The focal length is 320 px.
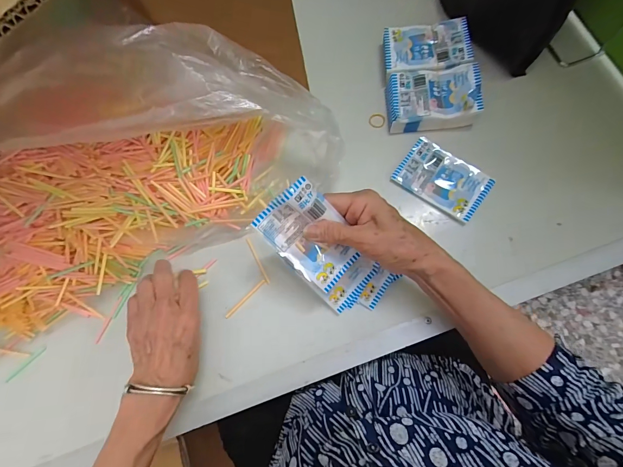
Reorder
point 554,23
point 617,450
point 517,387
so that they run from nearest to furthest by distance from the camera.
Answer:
point 617,450, point 517,387, point 554,23

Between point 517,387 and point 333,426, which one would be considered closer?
point 517,387

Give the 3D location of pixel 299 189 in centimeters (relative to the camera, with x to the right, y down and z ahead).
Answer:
(-1.0, -3.9, 27.8)

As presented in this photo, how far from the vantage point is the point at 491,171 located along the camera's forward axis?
0.521 metres

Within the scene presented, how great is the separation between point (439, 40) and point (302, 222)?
0.319m

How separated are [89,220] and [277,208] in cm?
25.9

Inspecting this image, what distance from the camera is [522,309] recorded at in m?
0.949

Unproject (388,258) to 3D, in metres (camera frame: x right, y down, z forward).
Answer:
(0.068, 0.022, 0.280)

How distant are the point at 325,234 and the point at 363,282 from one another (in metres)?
0.099

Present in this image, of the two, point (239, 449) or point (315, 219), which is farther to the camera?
point (239, 449)

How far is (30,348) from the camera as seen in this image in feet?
1.304

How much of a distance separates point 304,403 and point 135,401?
22.3cm

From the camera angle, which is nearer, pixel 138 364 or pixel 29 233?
pixel 138 364

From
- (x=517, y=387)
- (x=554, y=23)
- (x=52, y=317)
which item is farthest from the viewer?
(x=52, y=317)

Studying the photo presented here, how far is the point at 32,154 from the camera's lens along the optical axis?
1.230ft

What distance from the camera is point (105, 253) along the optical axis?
0.394 meters

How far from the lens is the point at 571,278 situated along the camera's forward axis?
34.2 centimetres

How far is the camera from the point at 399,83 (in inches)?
15.82

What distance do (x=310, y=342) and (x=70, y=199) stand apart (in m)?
0.335

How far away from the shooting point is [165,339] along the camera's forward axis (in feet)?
1.027

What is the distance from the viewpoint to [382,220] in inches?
10.98

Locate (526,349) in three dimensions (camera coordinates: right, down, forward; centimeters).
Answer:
(19.5, 10.6, 28.6)

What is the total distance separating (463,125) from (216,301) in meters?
0.383
